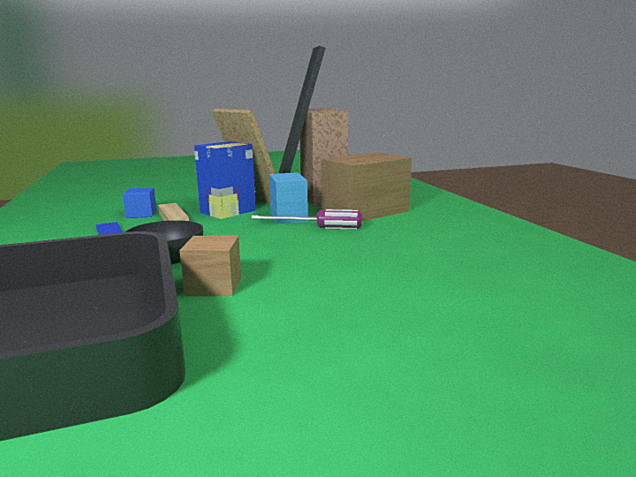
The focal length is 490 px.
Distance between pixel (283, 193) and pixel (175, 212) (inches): 5.6
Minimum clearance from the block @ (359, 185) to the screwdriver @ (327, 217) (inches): 0.5
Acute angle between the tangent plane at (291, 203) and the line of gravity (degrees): 0
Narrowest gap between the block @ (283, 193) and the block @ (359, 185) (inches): 1.1
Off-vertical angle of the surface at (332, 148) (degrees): 0
